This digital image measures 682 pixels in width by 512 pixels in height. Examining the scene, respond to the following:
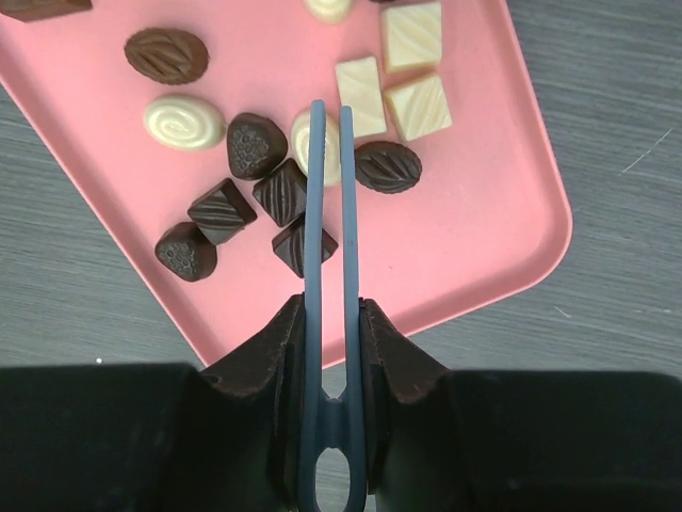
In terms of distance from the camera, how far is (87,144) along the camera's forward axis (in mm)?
213

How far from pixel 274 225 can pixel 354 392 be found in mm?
138

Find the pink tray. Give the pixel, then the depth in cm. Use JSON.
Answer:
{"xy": [480, 245], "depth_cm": 22.6}

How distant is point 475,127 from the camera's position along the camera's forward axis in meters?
0.204

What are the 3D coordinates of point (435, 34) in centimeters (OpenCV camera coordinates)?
(3.9, -9.4, 17.6)

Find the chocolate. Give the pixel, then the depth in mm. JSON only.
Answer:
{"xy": [282, 194], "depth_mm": 205}

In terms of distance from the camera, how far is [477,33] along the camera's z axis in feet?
0.616

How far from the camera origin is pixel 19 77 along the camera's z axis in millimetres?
199

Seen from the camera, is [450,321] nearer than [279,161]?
No

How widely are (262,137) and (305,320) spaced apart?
11.0 centimetres

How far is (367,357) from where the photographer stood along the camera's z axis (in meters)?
0.091

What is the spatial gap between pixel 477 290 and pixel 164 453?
22.0cm

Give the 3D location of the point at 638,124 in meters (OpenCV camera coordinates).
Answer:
(0.145, -0.064, 0.202)

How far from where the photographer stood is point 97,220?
232mm

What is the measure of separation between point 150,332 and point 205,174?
11.0 cm

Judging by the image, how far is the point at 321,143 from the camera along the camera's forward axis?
0.142 meters

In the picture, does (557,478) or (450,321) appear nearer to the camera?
(557,478)

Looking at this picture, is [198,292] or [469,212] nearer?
[469,212]

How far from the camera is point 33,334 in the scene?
0.263m
